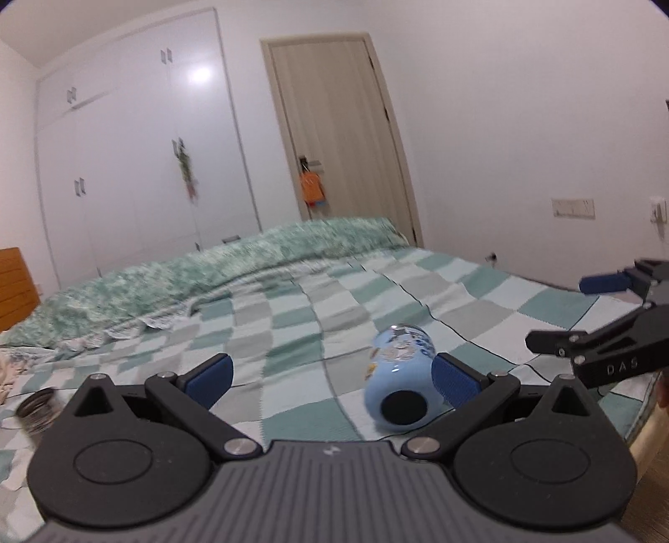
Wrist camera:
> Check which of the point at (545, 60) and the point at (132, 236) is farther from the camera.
point at (132, 236)
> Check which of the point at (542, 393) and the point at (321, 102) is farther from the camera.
point at (321, 102)
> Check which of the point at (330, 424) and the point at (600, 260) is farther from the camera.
point at (600, 260)
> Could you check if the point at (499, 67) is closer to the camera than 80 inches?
Yep
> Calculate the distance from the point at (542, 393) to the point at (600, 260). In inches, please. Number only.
59.1
